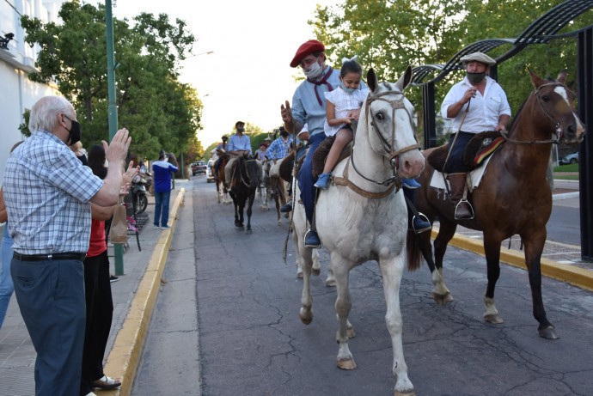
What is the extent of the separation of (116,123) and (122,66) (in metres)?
6.65

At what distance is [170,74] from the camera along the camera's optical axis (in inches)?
1275

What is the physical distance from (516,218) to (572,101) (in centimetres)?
125

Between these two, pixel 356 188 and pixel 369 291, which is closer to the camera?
pixel 356 188

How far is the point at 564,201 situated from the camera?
1880 centimetres

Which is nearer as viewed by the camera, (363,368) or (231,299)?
(363,368)

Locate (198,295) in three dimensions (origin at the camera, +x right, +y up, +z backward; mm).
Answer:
(-1399, -1393, -8742)

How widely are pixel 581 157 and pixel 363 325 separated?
436 cm

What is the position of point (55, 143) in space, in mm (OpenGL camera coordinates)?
(-1388, 317, -3508)

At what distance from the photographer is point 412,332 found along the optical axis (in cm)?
624

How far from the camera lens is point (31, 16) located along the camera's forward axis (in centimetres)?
2284

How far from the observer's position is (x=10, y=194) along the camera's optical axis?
3.53 meters

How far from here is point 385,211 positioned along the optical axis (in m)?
5.05

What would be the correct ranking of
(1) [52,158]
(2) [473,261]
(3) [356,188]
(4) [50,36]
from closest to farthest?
(1) [52,158]
(3) [356,188]
(2) [473,261]
(4) [50,36]

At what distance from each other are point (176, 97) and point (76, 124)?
1159 inches

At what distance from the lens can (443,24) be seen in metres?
33.9

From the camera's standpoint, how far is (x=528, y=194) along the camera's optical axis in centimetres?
612

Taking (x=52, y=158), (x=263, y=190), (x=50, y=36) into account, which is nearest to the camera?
(x=52, y=158)

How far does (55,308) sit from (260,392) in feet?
6.68

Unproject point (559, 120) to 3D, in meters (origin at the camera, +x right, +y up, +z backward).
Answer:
(2.50, 0.74, -5.80)

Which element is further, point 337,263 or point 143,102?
point 143,102

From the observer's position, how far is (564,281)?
8.12m

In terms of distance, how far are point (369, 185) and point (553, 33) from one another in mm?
5718
